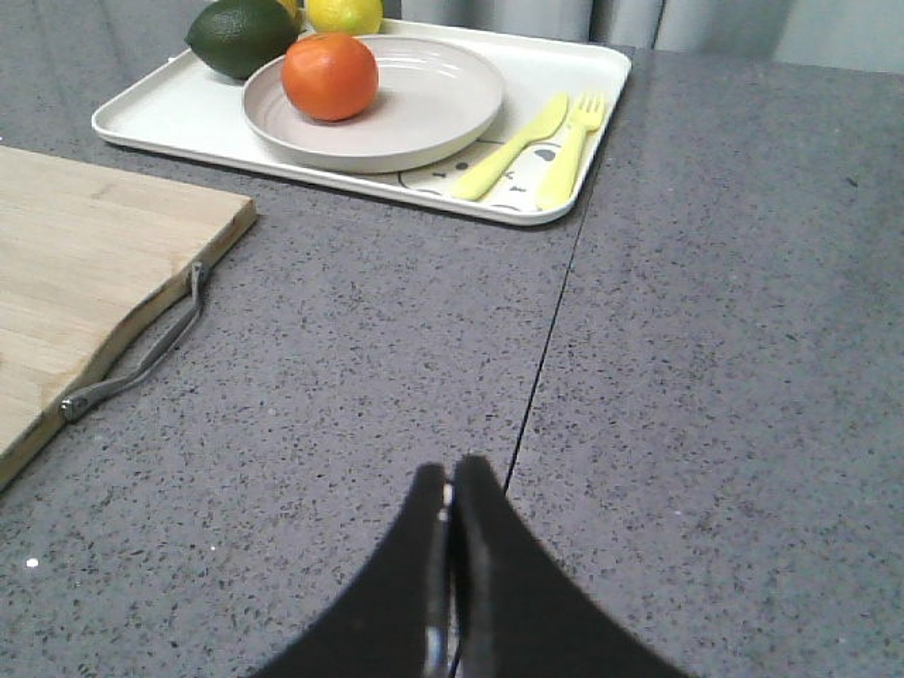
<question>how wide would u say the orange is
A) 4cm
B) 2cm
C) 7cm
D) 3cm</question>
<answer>C) 7cm</answer>
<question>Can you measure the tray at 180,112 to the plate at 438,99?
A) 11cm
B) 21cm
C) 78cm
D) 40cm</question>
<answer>B) 21cm</answer>
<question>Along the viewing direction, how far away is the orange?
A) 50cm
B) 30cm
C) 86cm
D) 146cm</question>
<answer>A) 50cm</answer>
